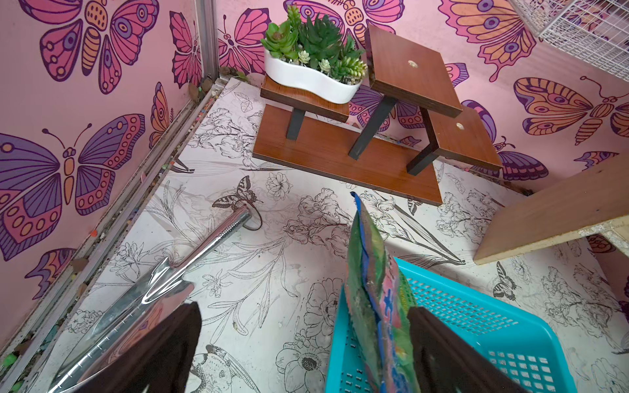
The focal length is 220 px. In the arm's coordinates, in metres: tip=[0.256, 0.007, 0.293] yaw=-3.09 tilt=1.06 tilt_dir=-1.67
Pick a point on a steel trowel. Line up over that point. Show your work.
Steel trowel: at (152, 278)
Spot straight below the gripper: (255, 335)
Gap right in the picture ≈ -0.150 m
Gap up in the picture ≈ 0.064 m
Picture right, in the arm's axes = (cos(yaw), sin(yaw)) = (cos(-3.09), sin(-3.09)) = (-0.999, -0.052)
Picture up, in the arm's axes = (-sin(yaw), cos(yaw)) = (0.052, -0.999)
Move = gap right × picture right + gap up × picture up = -0.150 × (-0.999, -0.052) + 0.064 × (0.052, -0.999) = (0.153, -0.056) m
New position = tip + move = (0.256, 0.007) + (0.153, -0.056) = (0.409, -0.049) m
Distance to move = √(0.153² + (-0.056)²) = 0.163 m
Already lined up (within 0.02 m)? 0.163 ≥ 0.02, so no
